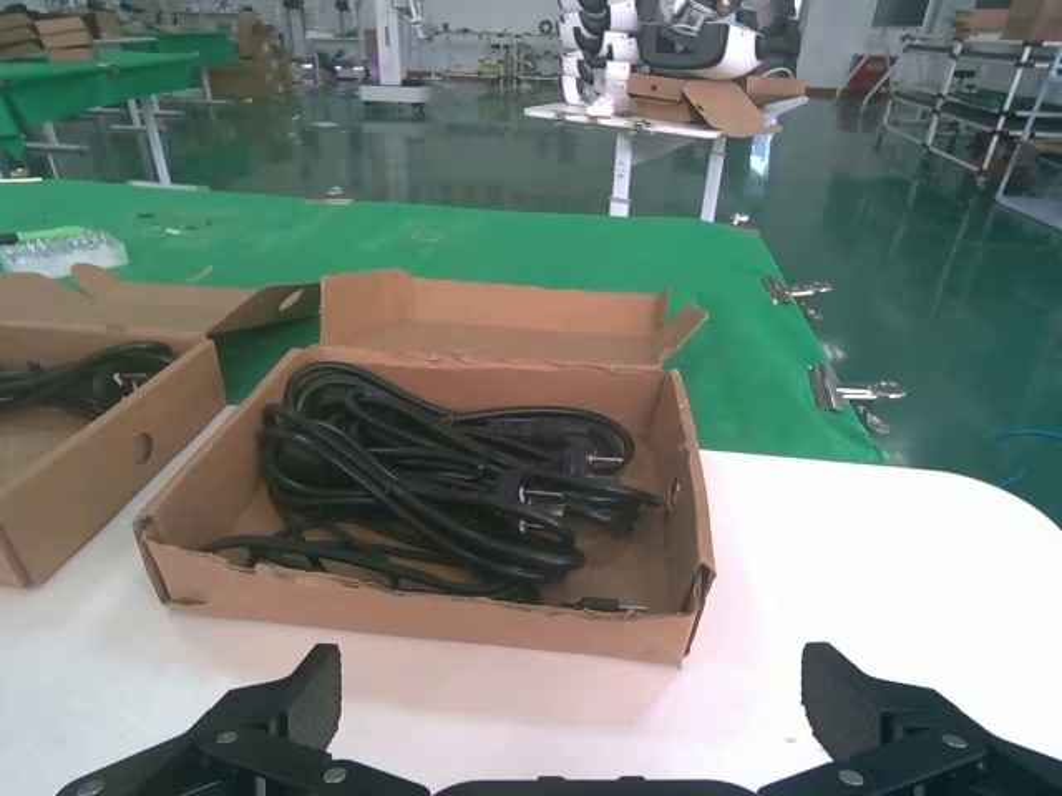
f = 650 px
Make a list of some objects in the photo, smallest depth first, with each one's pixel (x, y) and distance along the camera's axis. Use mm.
- open cardboard box: [641, 596]; 317 mm
- open cardboard box: [63, 476]; 323 mm
- black power cable: [359, 470]; 340 mm
- black power cable: [93, 385]; 413 mm
- metal binder clip: [828, 393]; 499 mm
- green tablecloth: [745, 377]; 526 mm
- metal binder clip: [780, 294]; 672 mm
- open cardboard box: [732, 108]; 1598 mm
- green tablecloth: [37, 92]; 2357 mm
- metal shelf rack: [1008, 118]; 3504 mm
- green tablecloth: [213, 48]; 4765 mm
- open cardboard box: [254, 37]; 5083 mm
- open cardboard box: [259, 77]; 5166 mm

